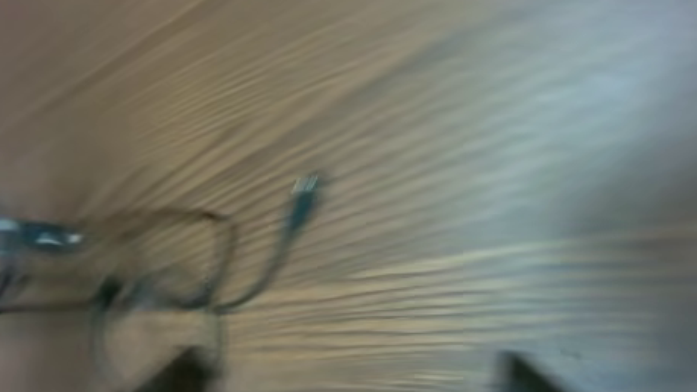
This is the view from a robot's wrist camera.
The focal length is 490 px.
What's the front-to-back distance from the point at (409, 237) to the point at (163, 295), relative to the camera? A rough figure will do.
I'd say 12 cm.
The point at (585, 388) or the point at (196, 204): which one is nearer the camera?
It's the point at (585, 388).
Roughly how far is the point at (196, 204) from the point at (536, 149) in the actual scene? A rough figure will do.
They're about 25 cm apart.
Which is further off, the point at (166, 128) or the point at (536, 149)?
The point at (166, 128) is further.
